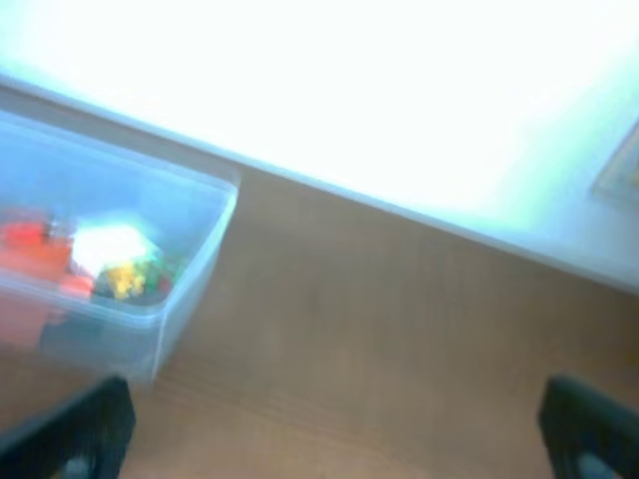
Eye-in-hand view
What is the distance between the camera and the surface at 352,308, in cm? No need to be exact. The surface at 352,308 sits about 49 centimeters away.
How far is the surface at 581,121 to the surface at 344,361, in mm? I'd say 468 millimeters.
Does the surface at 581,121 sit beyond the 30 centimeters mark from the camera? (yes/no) Yes.
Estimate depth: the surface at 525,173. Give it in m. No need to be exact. Its depth is about 0.64 meters.
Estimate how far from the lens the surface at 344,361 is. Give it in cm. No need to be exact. The depth is 43 centimeters.
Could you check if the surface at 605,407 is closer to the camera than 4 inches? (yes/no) Yes.
